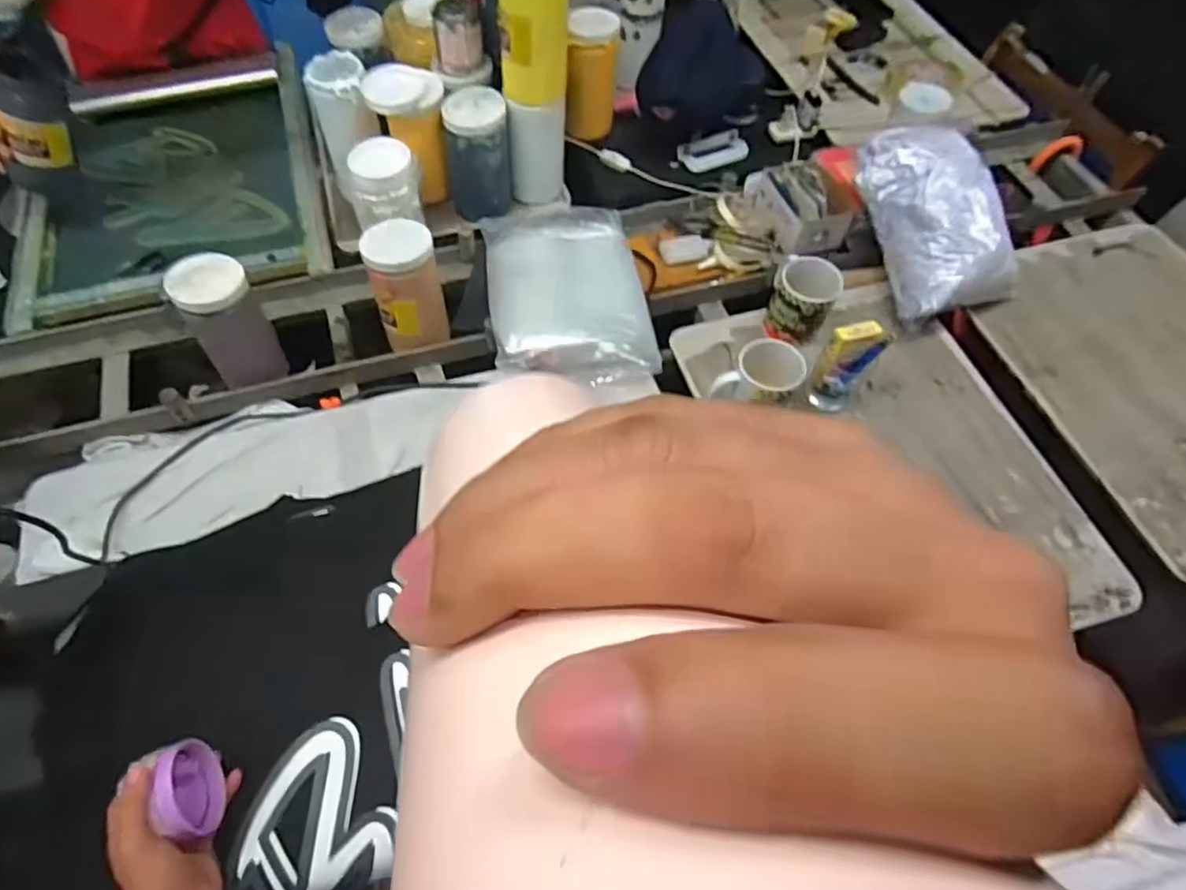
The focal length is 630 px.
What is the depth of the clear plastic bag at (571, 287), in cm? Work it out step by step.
Endpoints: (486, 299), (647, 299)
Actual size ~ 24.2 cm
Apparent size = 647 - 486 = 161 px
Distance = focal length * actual size / apparent size = 630 * 24.2 / 161 = 94.7 cm
